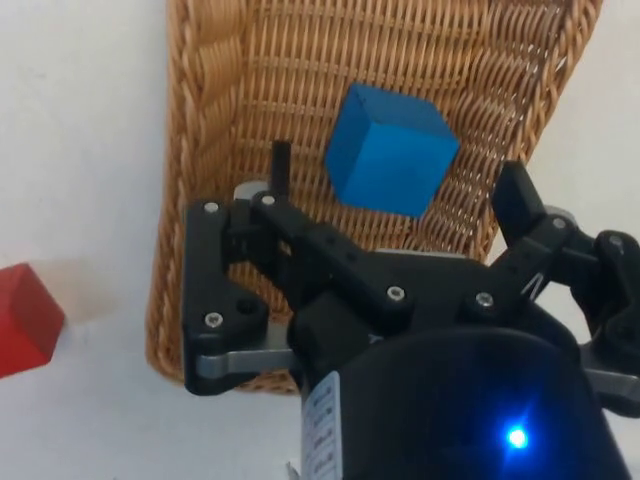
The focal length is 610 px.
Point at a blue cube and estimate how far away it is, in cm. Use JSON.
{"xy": [391, 151], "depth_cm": 30.8}
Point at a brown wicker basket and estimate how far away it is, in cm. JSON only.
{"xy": [210, 120], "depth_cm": 31.1}
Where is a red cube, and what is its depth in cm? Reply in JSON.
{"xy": [25, 320], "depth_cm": 37.6}
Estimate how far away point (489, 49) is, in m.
0.338
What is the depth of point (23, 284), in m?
0.387
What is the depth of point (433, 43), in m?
0.334
